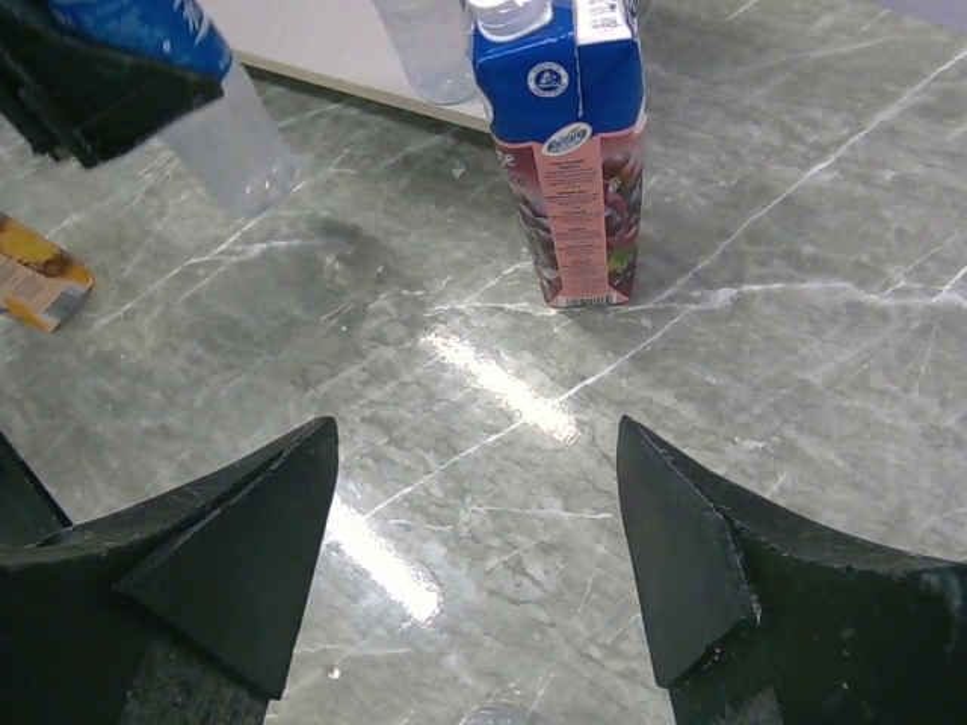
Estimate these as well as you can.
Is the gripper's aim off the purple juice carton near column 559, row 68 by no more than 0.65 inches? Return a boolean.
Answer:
False
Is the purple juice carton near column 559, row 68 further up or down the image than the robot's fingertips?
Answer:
Up
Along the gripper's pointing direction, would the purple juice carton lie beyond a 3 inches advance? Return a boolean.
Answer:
True
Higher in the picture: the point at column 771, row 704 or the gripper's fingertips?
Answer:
The gripper's fingertips
